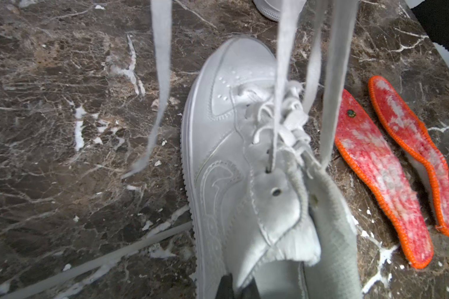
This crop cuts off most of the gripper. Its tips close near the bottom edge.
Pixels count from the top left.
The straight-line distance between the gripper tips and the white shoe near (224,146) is 8 centimeters.
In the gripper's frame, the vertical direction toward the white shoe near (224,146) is up.
